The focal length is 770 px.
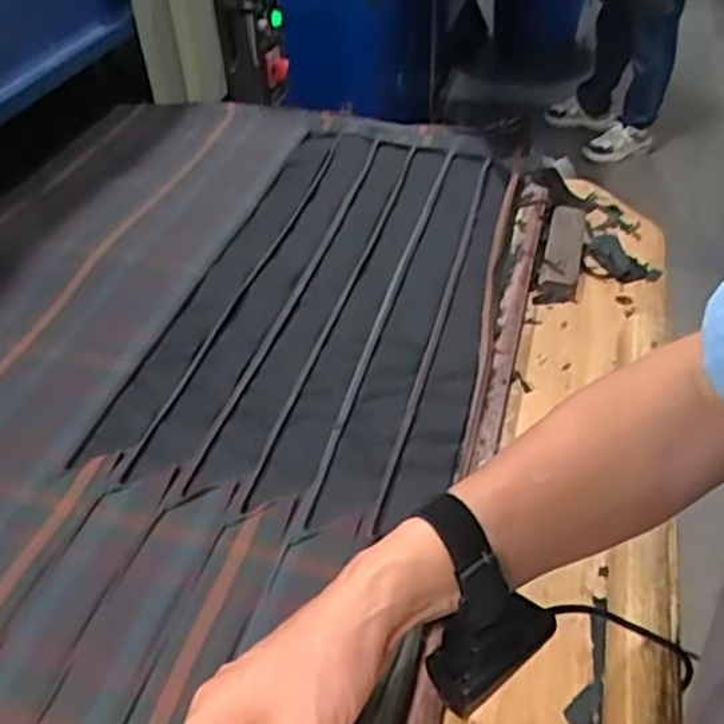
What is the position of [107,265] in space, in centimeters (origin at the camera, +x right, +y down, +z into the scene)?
(-24.8, -9.4, 75.4)

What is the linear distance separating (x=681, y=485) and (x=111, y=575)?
1.181ft

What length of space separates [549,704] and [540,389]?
286mm

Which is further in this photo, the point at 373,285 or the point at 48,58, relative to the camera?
the point at 48,58

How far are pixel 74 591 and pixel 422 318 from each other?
38.1 centimetres

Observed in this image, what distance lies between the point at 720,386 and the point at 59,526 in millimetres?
433

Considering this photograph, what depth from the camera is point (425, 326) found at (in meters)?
0.71

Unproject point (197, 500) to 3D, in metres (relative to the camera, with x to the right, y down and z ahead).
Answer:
(-0.119, 0.100, 0.559)

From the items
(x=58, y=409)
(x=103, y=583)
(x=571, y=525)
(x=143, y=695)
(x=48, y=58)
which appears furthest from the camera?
(x=48, y=58)

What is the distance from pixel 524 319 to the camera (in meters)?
0.76

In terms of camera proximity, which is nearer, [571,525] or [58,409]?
[571,525]

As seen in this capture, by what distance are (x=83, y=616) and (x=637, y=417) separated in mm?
358

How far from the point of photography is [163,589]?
50.9cm

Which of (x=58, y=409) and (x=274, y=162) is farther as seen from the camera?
(x=274, y=162)

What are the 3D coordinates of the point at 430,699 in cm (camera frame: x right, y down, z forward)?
(4.1, 20.0, 45.9)

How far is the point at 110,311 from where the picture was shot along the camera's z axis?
2.284ft

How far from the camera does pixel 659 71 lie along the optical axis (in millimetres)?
2623

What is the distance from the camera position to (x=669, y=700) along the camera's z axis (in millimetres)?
459

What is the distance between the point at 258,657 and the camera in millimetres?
355

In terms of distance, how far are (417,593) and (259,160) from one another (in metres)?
0.67

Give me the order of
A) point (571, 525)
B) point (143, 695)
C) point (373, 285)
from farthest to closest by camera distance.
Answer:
point (373, 285) > point (143, 695) > point (571, 525)

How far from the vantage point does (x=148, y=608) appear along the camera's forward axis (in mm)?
496

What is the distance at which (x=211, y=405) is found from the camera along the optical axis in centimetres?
63.9
